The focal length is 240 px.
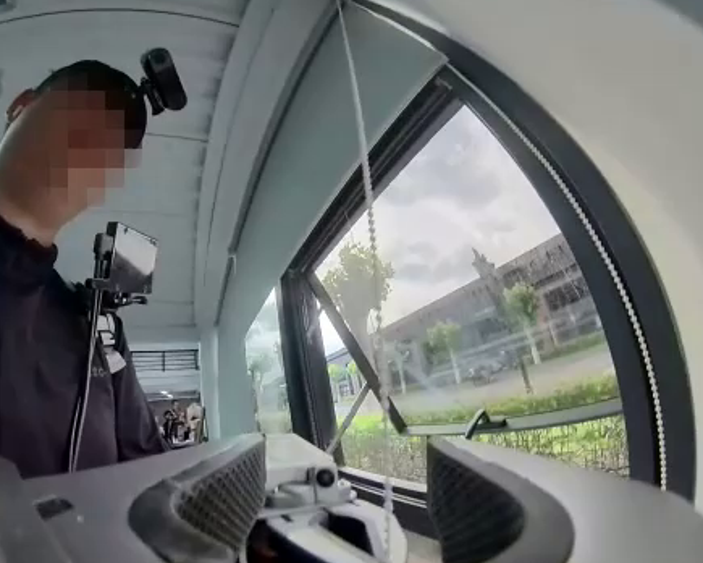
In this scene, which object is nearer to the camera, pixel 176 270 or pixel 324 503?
pixel 324 503

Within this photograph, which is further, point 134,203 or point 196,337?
point 196,337

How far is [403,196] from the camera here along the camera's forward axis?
0.671 meters

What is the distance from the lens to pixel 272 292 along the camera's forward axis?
39.86 inches

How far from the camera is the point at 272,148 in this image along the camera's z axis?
1.182 meters

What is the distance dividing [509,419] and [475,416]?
0.100 m

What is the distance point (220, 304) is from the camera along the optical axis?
2560 mm

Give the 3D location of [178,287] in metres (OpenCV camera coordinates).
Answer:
(-2.111, 0.010, 2.626)

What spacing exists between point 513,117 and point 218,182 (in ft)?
5.293

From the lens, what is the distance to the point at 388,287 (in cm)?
74.0

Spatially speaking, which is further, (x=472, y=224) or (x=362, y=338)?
(x=362, y=338)

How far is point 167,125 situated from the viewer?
1157 millimetres

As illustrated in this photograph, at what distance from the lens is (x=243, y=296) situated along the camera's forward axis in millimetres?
1494

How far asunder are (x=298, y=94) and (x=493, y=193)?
0.951 meters

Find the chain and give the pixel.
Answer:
(367, 191)

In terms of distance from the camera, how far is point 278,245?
0.982 m

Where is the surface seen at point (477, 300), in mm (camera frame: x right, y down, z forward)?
(335, 42, 611)

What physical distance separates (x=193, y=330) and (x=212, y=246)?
8.013 ft
